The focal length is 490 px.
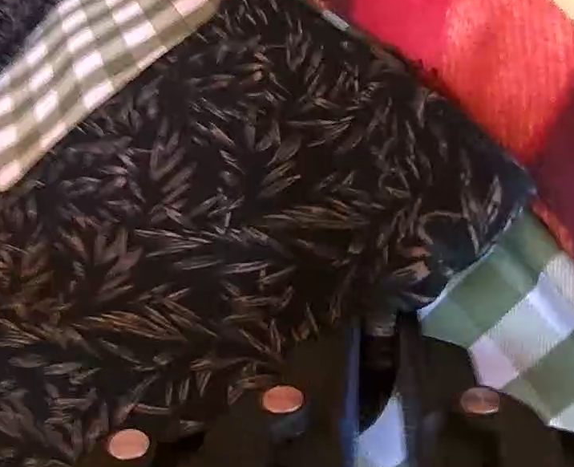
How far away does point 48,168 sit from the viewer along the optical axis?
157 mm

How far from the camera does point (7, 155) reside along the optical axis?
169 millimetres

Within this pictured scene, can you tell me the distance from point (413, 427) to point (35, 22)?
9.92 inches

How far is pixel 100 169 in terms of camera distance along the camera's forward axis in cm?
14.9

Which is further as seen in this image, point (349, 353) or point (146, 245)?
point (146, 245)

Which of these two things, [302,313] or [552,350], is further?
[302,313]

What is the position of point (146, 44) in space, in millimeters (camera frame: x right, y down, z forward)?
(-56, -70, 174)

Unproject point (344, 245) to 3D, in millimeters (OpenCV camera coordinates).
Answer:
(13, 3, 112)

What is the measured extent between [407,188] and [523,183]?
26mm

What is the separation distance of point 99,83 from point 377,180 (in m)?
0.117

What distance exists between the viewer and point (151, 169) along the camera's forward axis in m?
0.143

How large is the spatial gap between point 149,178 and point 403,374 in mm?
92

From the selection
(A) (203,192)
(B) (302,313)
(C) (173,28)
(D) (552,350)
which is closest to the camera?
(D) (552,350)

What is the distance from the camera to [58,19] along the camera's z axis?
0.688 feet

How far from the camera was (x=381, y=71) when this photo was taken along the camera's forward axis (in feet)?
0.418

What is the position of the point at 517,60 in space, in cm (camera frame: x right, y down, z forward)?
(5.2, -3.9, 9.9)

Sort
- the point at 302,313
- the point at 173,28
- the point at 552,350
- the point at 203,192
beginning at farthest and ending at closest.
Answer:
1. the point at 173,28
2. the point at 203,192
3. the point at 302,313
4. the point at 552,350

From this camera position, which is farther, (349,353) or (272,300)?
(272,300)

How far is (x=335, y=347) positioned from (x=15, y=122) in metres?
0.161

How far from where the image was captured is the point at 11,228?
149 millimetres

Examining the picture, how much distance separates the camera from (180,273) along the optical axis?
12.2 cm

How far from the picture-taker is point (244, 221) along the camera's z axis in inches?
4.91

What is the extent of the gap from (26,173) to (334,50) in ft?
0.379
